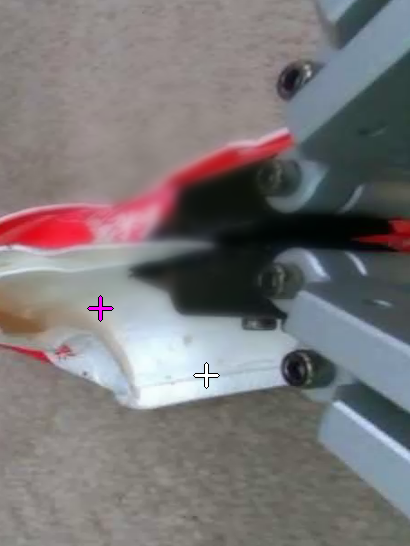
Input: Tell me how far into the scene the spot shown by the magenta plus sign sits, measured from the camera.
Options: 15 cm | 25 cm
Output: 15 cm
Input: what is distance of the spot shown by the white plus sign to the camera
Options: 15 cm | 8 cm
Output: 15 cm
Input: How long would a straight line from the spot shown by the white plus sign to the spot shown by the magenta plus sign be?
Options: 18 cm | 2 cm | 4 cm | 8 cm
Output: 4 cm
